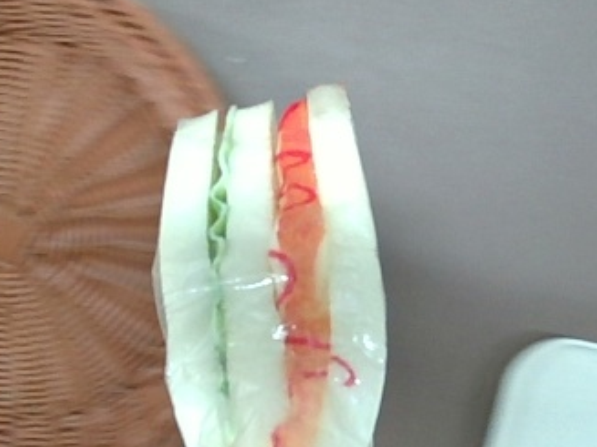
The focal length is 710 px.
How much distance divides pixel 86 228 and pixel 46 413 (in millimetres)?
113

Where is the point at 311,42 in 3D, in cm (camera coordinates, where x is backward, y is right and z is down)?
(-38.9, 0.7, -9.7)

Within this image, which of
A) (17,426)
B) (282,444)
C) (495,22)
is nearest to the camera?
(282,444)

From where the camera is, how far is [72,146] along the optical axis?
393 mm

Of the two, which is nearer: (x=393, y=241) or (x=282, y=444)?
(x=282, y=444)

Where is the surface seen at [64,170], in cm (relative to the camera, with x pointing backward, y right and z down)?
(-39.4, -12.7, -2.8)

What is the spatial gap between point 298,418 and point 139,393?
28.0 cm

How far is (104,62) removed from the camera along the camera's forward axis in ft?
1.266

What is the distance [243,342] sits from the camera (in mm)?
152

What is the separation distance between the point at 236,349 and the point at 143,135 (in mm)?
259

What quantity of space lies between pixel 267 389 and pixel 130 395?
279mm

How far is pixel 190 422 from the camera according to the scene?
0.148 m

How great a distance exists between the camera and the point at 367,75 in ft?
1.275

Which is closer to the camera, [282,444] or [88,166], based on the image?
[282,444]

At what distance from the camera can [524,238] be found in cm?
39.0

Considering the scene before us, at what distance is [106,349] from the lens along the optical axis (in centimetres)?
40.3

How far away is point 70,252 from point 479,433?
0.256 metres

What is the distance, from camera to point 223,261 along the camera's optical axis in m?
0.166

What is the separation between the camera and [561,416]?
1.301ft

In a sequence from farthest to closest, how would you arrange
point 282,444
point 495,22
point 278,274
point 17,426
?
1. point 17,426
2. point 495,22
3. point 278,274
4. point 282,444

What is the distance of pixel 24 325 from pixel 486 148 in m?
0.278

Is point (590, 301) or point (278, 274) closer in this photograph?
point (278, 274)

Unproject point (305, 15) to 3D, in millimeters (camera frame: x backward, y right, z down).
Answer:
(-388, 4, -111)
